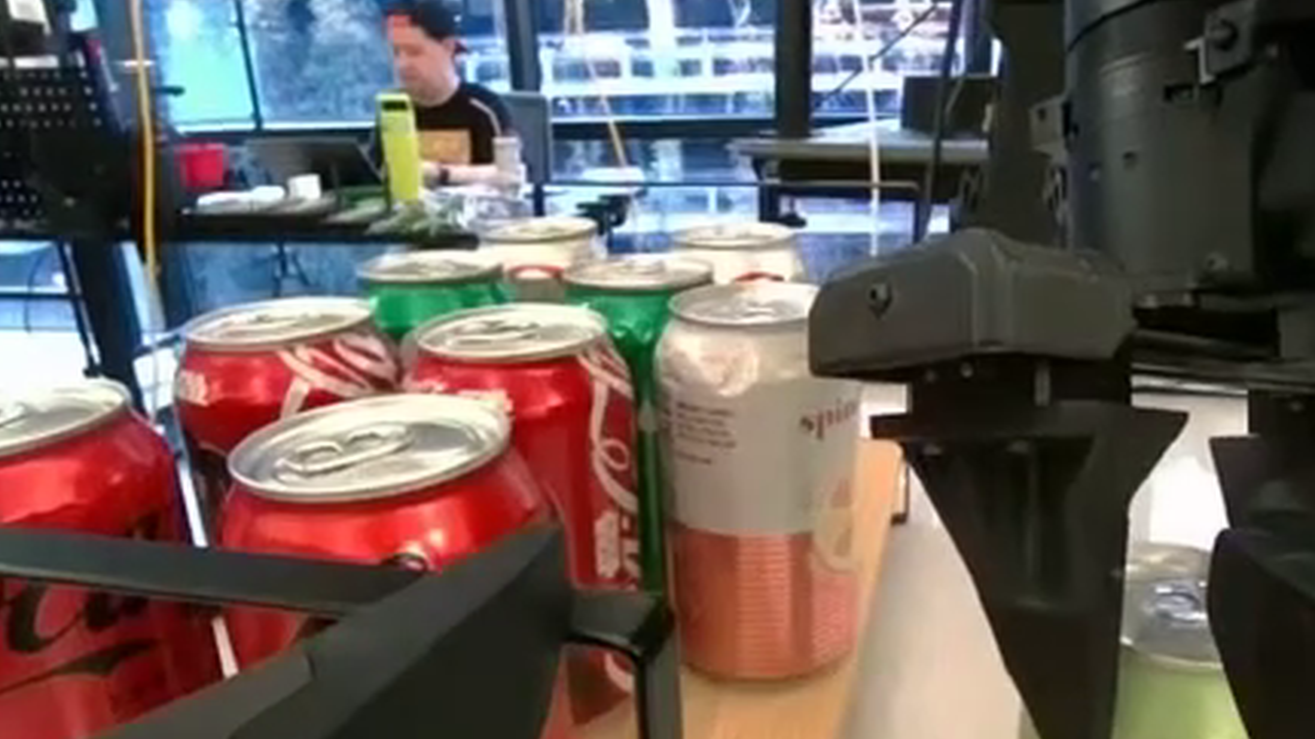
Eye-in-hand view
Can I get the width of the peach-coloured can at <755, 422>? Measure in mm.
Maybe 59 millimeters.

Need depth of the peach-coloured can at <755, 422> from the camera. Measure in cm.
Around 30.0 centimeters.

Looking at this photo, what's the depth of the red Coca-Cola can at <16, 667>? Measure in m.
That's 0.205 meters.

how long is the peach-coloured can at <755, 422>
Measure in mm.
Approximately 130 millimeters.

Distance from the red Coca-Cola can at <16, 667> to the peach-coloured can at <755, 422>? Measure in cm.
Around 18.7 centimeters, point to point.

